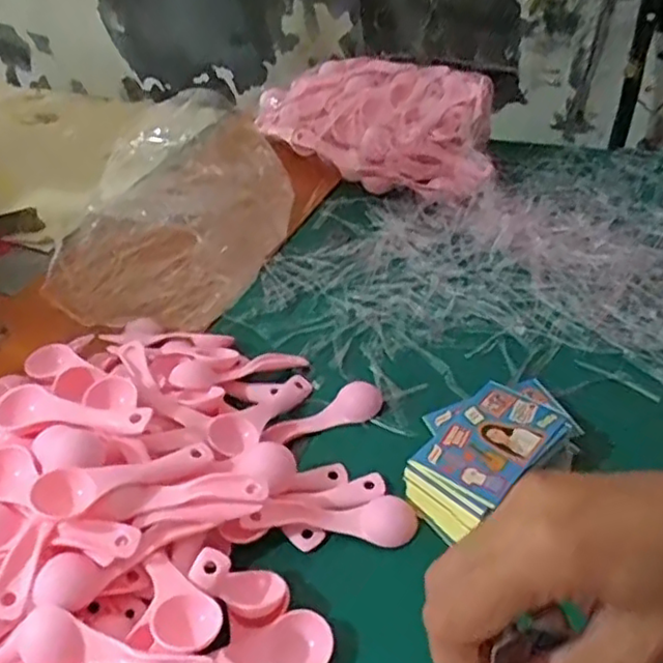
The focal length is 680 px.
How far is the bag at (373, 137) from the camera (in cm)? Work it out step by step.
Edge pixels: (257, 112), (488, 139)
Actual size ≈ 27.7 cm
Size in pixels = √((488 - 257)² + (139 - 112)²) = 233 px
Distance = focal length · actual size / size in pixels = 680 · 27.7 / 233 = 80.8 cm
